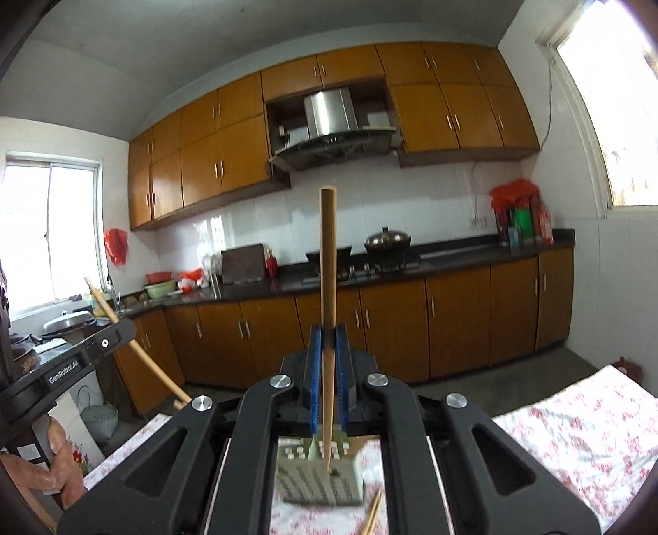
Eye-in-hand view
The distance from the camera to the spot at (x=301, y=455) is 0.3 m.
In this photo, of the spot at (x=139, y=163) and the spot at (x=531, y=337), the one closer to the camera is the spot at (x=531, y=337).
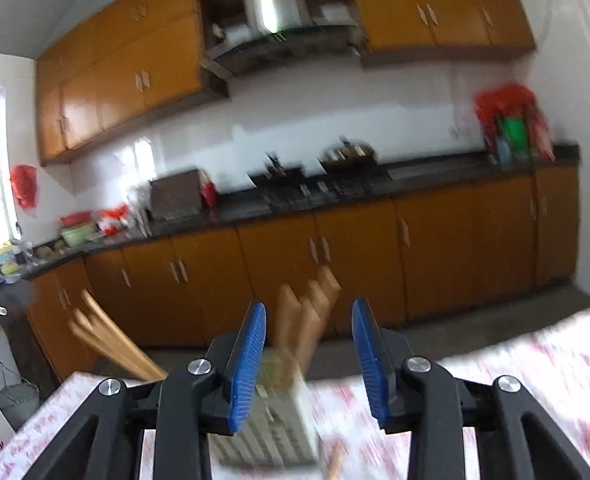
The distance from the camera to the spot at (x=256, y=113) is 1.8 m.
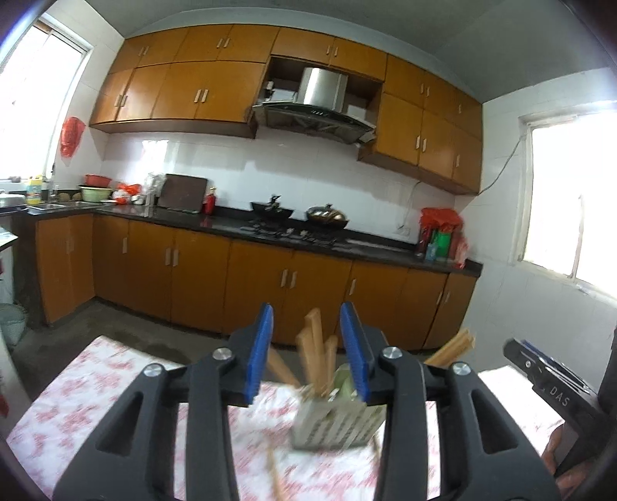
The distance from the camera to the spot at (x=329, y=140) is 1.8 m.
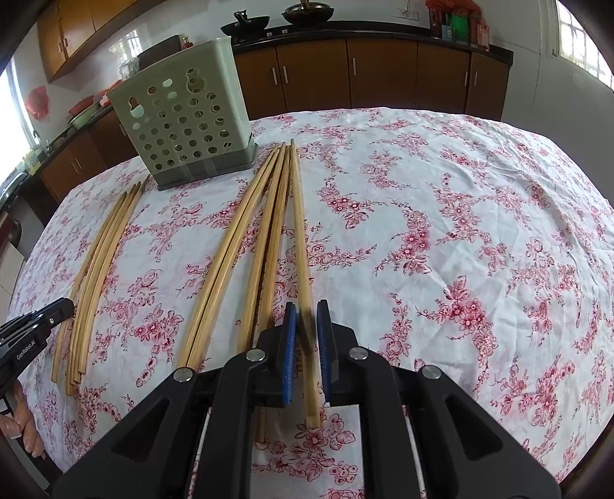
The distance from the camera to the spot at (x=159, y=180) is 0.2 m.
